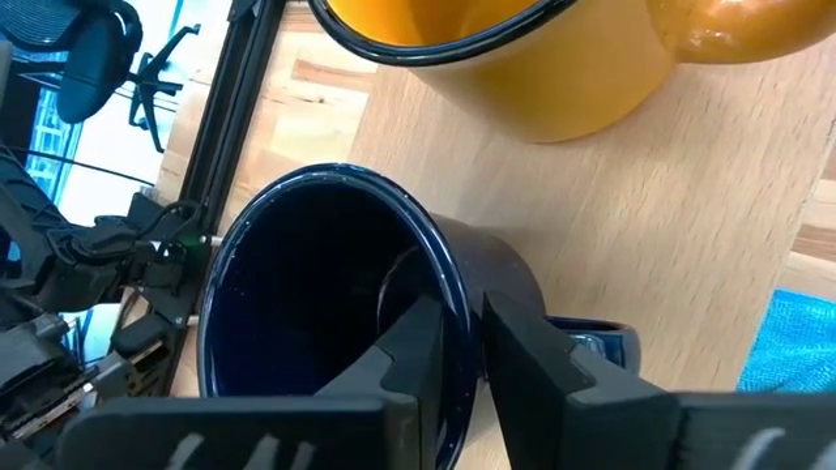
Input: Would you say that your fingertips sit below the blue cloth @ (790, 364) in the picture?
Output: no
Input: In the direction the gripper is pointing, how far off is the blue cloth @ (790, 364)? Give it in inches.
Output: 4
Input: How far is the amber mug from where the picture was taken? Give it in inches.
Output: 4
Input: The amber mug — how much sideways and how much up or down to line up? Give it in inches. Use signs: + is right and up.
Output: [1, 2]
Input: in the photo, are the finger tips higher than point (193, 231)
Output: no
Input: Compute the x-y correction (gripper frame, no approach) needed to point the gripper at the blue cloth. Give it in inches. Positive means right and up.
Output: [7, -4]
